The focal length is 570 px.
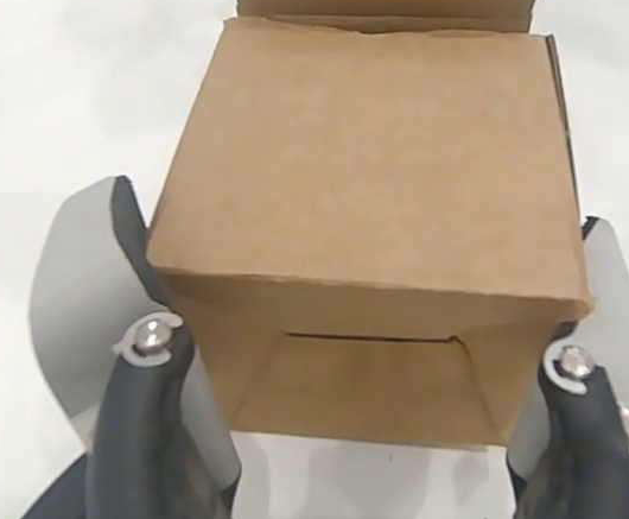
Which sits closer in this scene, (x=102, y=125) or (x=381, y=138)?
(x=381, y=138)

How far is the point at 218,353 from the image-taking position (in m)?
0.12

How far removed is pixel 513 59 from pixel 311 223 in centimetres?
6.5

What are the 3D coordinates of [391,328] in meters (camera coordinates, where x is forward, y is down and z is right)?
(0.108, 0.013, 0.014)

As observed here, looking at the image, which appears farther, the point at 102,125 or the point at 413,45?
the point at 102,125

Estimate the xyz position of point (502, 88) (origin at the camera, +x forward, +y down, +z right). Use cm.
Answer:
(11.9, -3.7, 4.1)

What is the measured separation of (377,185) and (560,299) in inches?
1.50

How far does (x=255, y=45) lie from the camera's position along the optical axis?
129mm

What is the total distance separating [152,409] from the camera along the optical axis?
0.08 m

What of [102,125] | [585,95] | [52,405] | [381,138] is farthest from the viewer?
[585,95]

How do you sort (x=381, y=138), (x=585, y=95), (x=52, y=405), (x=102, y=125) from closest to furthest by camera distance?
(x=381, y=138)
(x=52, y=405)
(x=102, y=125)
(x=585, y=95)

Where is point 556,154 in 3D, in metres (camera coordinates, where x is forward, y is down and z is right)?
(0.110, -0.021, 0.049)

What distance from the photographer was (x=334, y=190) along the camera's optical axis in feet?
0.34

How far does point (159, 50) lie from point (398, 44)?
0.16 meters

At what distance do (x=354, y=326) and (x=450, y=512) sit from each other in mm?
75

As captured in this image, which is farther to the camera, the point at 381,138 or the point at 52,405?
the point at 52,405

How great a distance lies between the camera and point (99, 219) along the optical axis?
0.10 m

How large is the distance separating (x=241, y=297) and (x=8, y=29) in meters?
0.23

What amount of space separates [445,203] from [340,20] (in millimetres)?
59

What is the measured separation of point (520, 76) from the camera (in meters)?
0.12

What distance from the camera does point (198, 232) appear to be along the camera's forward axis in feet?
0.33

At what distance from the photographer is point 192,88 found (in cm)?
24.4

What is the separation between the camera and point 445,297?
96mm
